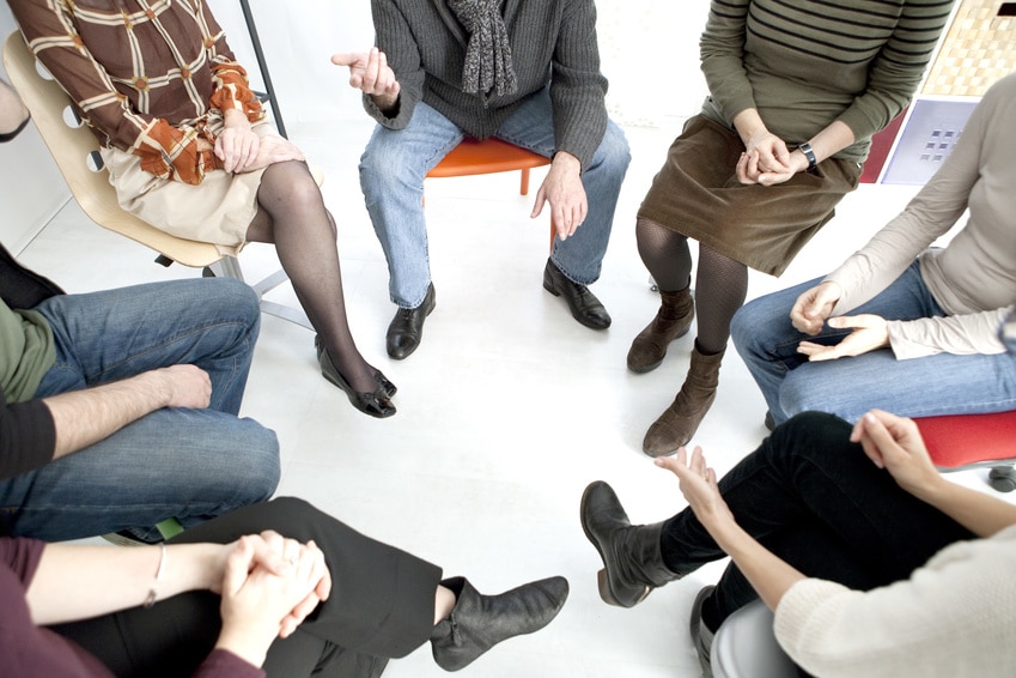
foreground pick, the blue jeans seen at 432,144 vs the black ankle boot seen at 493,618 ... The black ankle boot.
the blue jeans seen at 432,144 width estimate ... 0.38 m.
distant one of the beaded bracelet seen at 158,577, the black ballet flat seen at 376,373 ... The black ballet flat.
